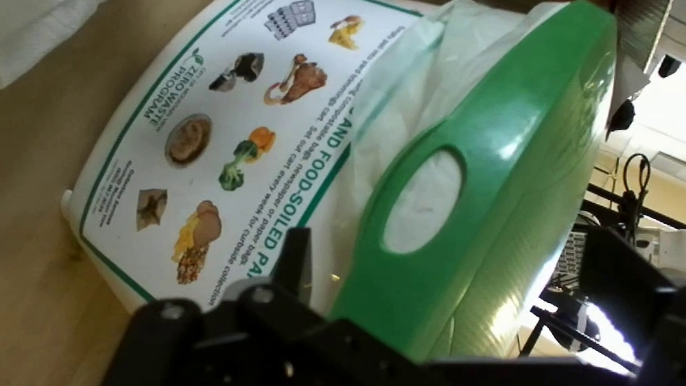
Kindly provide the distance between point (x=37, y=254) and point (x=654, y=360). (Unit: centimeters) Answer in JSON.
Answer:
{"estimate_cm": 30.4}
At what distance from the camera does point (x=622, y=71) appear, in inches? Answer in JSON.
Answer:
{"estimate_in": 20.6}
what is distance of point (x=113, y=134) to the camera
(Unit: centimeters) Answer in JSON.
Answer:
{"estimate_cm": 26.9}
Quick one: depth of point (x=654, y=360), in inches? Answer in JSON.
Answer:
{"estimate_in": 3.4}
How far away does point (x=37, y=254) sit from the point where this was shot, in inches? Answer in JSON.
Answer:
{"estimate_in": 11.4}
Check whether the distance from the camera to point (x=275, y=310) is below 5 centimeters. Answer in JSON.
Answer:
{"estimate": false}
